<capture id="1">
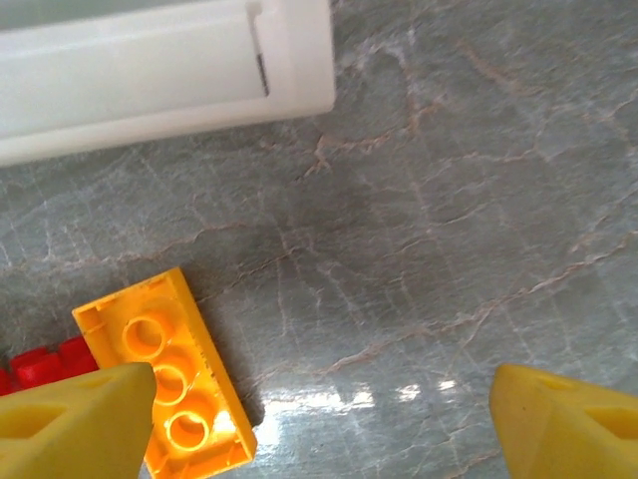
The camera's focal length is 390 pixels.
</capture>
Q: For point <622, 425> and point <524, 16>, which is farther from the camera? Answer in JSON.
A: {"value": "point <524, 16>"}
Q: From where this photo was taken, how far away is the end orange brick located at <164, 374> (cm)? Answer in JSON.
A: {"value_cm": 12.0}
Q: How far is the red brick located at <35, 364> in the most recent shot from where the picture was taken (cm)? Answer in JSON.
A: {"value_cm": 12.2}
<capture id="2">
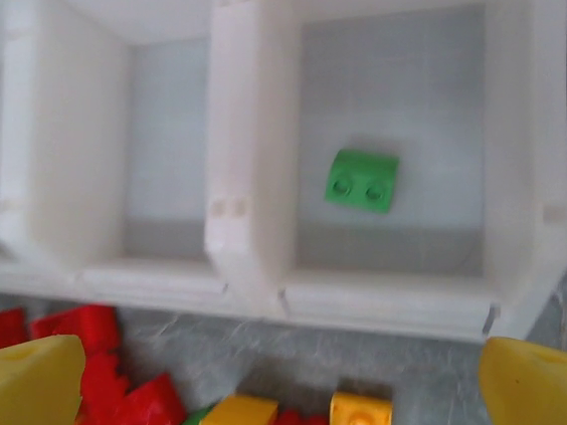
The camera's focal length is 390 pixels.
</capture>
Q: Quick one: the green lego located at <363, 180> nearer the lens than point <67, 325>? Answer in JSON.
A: {"value": true}
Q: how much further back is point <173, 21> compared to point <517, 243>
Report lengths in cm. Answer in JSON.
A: {"value_cm": 8.6}
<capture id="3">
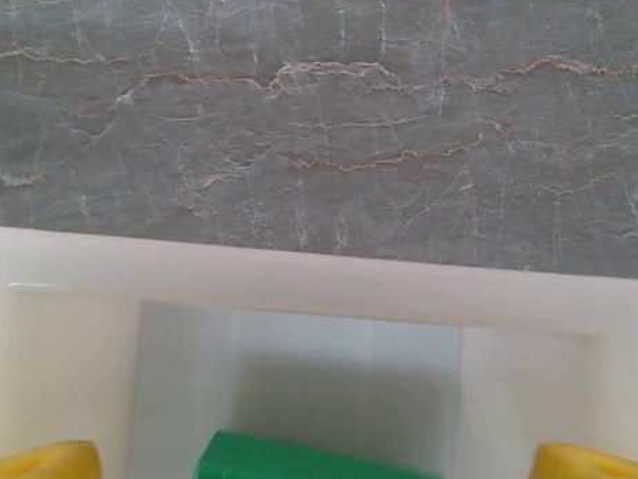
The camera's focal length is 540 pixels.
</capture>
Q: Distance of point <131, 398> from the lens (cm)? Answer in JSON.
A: {"value_cm": 15.4}
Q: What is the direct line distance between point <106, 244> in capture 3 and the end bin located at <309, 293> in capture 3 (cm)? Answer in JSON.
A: {"value_cm": 3.5}
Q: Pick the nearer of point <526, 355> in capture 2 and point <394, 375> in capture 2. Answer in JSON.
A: {"value": "point <526, 355> in capture 2"}
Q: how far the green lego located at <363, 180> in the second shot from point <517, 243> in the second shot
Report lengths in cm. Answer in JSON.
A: {"value_cm": 7.1}
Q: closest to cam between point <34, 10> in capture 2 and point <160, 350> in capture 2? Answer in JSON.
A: {"value": "point <34, 10> in capture 2"}
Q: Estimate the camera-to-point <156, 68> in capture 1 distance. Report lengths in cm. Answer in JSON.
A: {"value_cm": 8.1}
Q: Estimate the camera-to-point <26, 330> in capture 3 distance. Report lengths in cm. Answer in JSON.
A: {"value_cm": 8.8}
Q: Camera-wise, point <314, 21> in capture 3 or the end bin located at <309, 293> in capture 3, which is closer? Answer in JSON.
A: {"value": "end bin located at <309, 293> in capture 3"}
